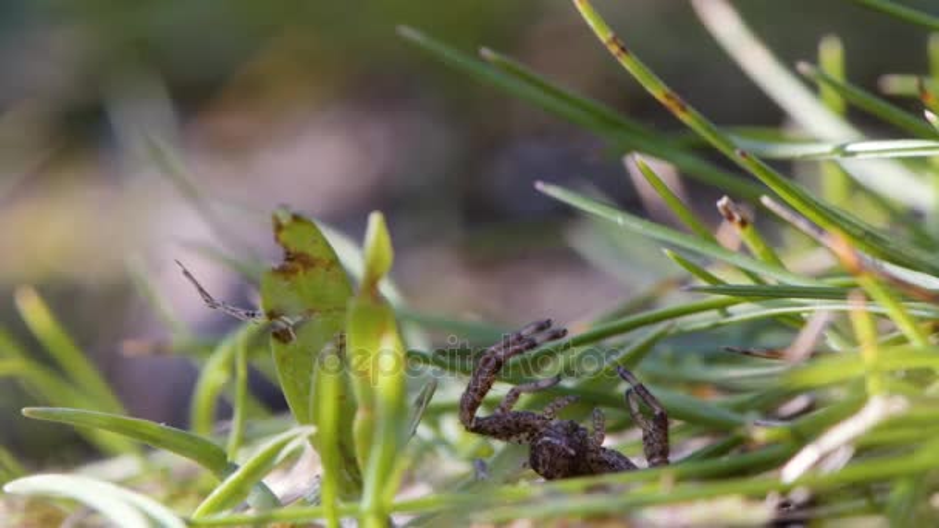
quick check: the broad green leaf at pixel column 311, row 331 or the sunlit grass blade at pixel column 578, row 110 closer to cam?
Pretty sure it's the broad green leaf.
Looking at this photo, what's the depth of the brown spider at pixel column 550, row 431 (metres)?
Somewhere near 0.077 m.
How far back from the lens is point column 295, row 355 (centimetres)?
I'd estimate 7.5 cm.
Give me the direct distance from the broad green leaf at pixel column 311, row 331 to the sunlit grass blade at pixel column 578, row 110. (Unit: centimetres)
Around 3.0 cm, point to point.
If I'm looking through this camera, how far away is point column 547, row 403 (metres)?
About 0.084 m from the camera.
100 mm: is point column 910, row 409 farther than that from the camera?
nope
